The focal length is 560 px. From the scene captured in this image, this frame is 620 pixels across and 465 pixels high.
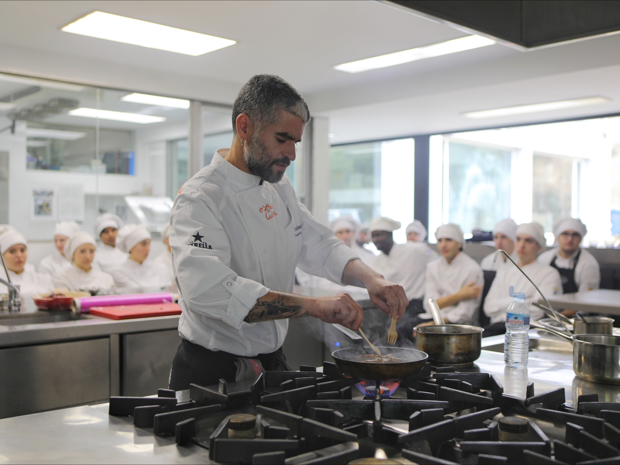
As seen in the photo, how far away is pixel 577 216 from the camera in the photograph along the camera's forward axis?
8343mm

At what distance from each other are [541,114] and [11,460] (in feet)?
23.5

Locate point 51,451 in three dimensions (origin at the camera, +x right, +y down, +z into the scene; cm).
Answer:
(-42, 36, 91)

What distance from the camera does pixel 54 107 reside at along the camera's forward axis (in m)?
5.34

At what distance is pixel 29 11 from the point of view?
160 inches

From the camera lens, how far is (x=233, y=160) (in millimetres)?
1598

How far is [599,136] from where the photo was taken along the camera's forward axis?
761cm

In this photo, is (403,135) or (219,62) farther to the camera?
(403,135)

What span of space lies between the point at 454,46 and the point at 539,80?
0.99 meters

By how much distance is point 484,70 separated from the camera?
5.41 m

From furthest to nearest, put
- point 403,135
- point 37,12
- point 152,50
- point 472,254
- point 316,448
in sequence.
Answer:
point 403,135
point 472,254
point 152,50
point 37,12
point 316,448

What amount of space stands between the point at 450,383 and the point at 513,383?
228 millimetres

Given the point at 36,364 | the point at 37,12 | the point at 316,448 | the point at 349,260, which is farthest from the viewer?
the point at 37,12

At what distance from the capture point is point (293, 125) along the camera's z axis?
149cm

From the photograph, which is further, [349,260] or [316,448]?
[349,260]

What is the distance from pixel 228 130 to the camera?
6.47 meters

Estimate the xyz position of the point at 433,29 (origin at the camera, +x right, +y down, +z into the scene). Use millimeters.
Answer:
(966, -1594, 4375)

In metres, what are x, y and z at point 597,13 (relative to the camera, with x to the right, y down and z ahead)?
(0.80, -0.61, 1.55)

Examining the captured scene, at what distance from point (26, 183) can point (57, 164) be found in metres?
0.35

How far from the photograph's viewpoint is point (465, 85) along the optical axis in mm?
5562

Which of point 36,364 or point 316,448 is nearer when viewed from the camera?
point 316,448

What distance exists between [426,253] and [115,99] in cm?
348

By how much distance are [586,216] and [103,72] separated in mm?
6796
